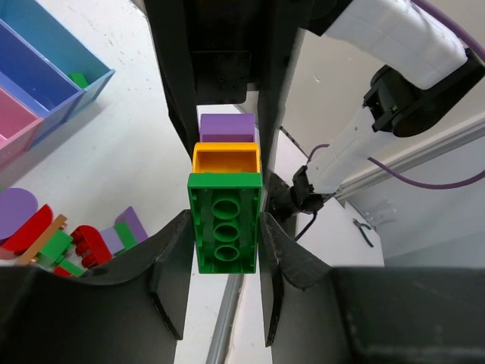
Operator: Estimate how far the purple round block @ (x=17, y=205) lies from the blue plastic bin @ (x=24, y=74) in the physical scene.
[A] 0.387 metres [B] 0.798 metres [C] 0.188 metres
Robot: [C]
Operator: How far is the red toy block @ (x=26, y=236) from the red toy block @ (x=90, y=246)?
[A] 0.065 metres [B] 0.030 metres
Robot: [A]
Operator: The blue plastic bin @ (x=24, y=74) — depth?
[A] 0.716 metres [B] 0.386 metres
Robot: [B]
